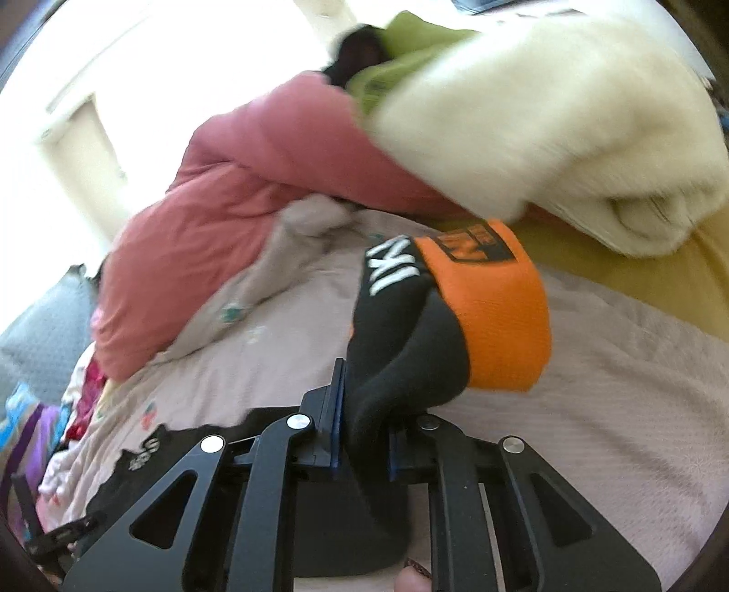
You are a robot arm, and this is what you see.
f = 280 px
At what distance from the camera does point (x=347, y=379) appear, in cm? 9.4
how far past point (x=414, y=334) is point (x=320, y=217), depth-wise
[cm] 27.9
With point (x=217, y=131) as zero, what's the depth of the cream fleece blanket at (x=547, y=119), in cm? -28.0
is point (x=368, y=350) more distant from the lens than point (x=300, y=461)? yes
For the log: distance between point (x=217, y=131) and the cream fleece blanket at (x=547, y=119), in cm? 48.1
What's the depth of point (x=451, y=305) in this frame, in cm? 7.3
